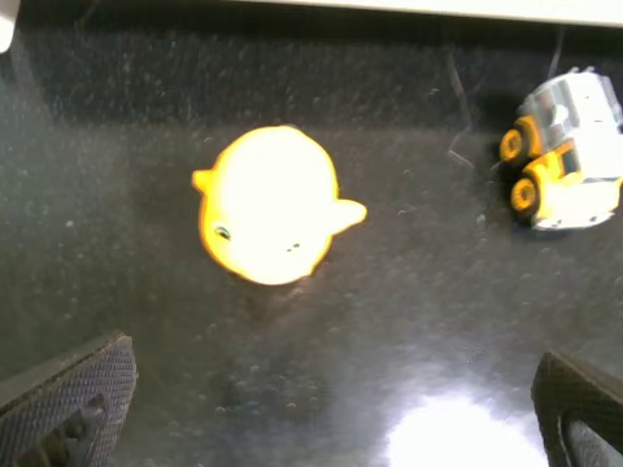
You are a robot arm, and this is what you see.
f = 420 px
Looking through the camera, point (x=258, y=59) is about 350 millimetres away.
As far as I can tell, point (x=179, y=125) is 326 millimetres from the camera.
Point (x=451, y=341) is at a depth of 292 millimetres.
Of point (x=356, y=60) and point (x=409, y=420), the more distant from the viewpoint is point (x=356, y=60).
As far as I can tell, point (x=380, y=42) is 366 millimetres from the camera.
